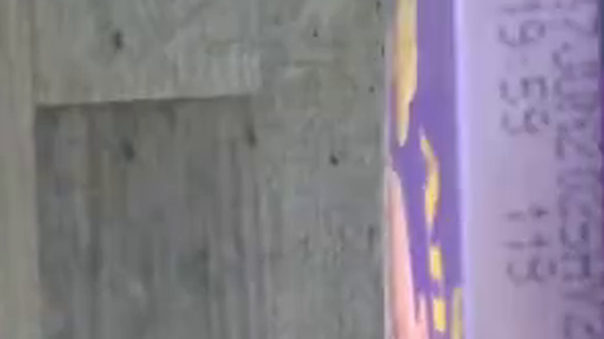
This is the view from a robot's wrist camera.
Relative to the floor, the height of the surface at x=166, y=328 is 0.0 cm.
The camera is 47.0 cm above the floor.
